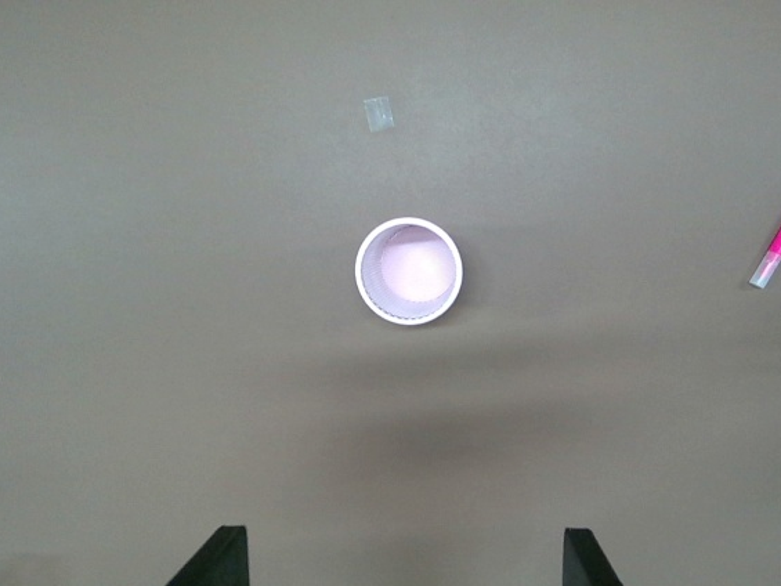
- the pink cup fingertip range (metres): 0.400
